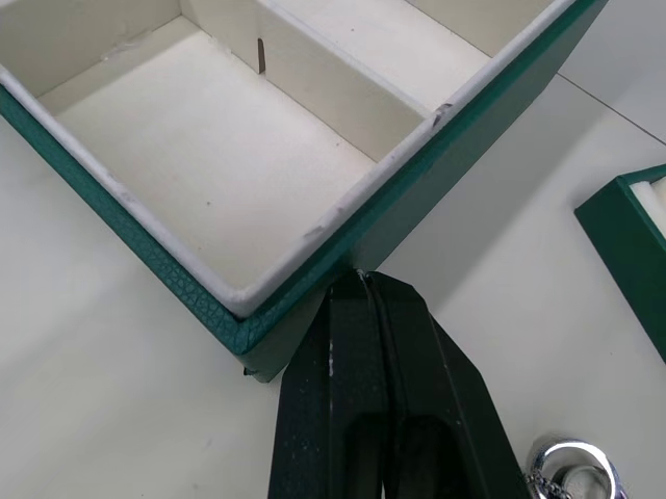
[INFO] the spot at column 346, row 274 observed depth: 9 centimetres
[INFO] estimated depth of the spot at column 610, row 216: 14 centimetres
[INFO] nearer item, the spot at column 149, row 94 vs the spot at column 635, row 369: the spot at column 635, row 369
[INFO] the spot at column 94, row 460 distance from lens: 11 centimetres
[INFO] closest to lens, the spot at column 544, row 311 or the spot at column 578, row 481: the spot at column 578, row 481
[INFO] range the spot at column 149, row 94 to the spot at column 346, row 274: 13 centimetres
